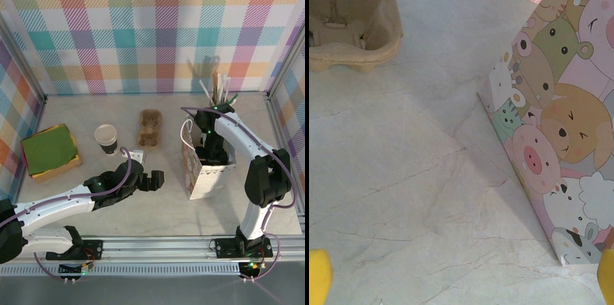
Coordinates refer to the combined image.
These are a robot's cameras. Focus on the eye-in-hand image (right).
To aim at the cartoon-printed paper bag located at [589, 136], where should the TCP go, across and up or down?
0.091 m to the right and 0.006 m up
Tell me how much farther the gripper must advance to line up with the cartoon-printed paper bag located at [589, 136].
roughly 0.114 m
